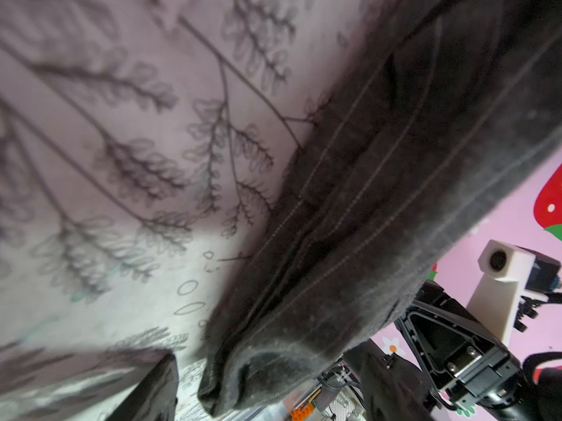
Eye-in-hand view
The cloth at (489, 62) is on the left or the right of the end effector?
right
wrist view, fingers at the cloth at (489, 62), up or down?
up
